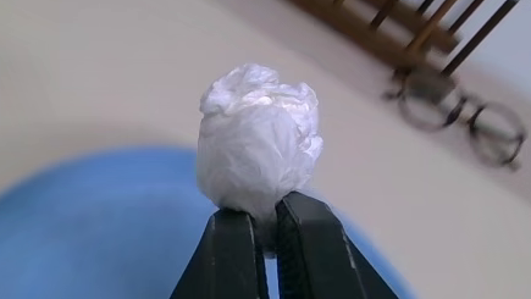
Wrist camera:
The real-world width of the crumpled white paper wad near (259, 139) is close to 1 in.
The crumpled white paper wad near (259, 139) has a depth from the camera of 4 in.
